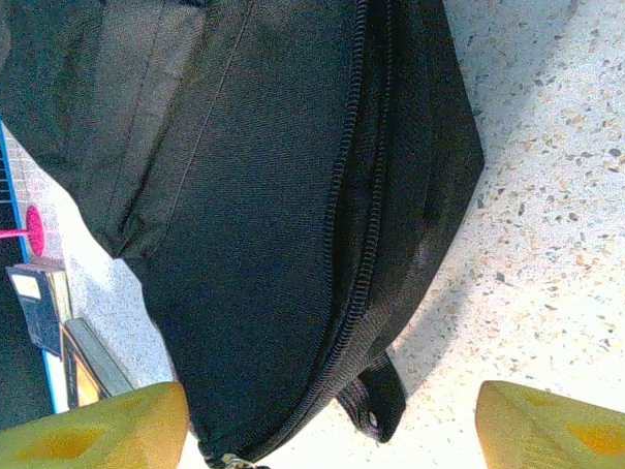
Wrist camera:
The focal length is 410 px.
Q: If only the left half of the picture were kept, would the book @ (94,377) be cropped out?
A: no
Q: Laying a cloth over one half of the frame, left or right, which half leaves the book covered?
A: left
